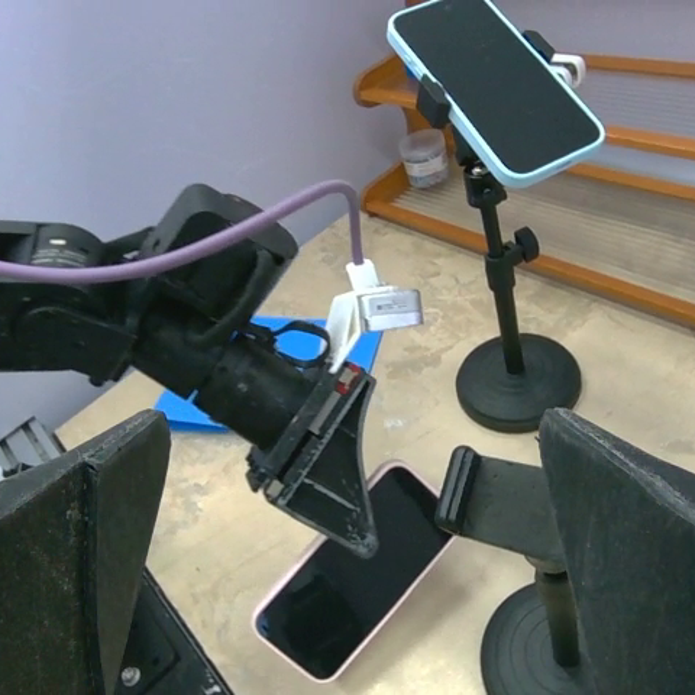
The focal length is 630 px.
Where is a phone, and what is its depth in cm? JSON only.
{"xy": [329, 604], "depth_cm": 42.0}
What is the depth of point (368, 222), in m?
0.836
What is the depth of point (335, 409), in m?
0.382
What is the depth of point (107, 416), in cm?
72.1
